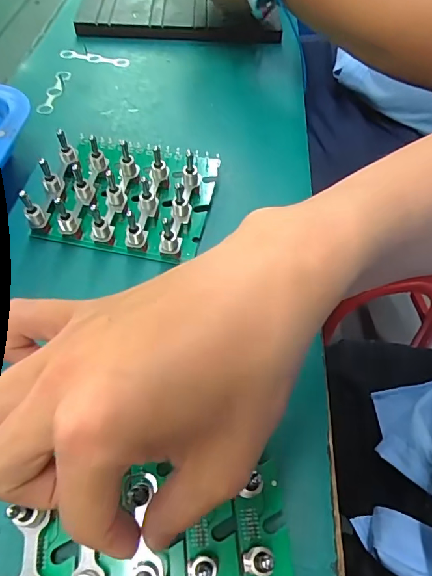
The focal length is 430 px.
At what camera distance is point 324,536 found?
0.218m

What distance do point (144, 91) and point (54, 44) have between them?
5.68 inches

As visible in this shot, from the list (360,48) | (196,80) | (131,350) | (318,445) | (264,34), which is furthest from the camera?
(264,34)

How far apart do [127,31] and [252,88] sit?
19.3 centimetres

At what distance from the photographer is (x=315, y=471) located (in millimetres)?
237

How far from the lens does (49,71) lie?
480mm

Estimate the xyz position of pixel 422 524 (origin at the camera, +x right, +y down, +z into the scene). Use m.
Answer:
(0.154, 0.176, 0.321)

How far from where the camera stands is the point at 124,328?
151mm

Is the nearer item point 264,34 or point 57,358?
point 57,358

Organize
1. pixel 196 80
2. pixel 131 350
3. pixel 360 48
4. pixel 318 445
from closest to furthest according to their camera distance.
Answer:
pixel 131 350
pixel 318 445
pixel 360 48
pixel 196 80

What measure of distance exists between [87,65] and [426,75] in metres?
0.354

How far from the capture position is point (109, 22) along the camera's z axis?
52.1cm

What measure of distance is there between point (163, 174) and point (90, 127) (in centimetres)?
13.1

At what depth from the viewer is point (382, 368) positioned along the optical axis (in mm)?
442

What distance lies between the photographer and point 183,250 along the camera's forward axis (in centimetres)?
32.3

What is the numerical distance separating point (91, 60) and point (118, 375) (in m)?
0.474

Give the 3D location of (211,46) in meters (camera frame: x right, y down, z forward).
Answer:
(-0.005, -0.291, 0.519)

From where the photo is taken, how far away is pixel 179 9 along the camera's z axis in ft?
1.780

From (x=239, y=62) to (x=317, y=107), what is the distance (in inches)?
7.19

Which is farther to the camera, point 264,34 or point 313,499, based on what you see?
point 264,34

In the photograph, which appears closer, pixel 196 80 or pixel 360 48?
pixel 360 48

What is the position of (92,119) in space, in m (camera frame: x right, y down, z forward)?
(-0.122, -0.166, 0.425)

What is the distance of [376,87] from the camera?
55.7cm
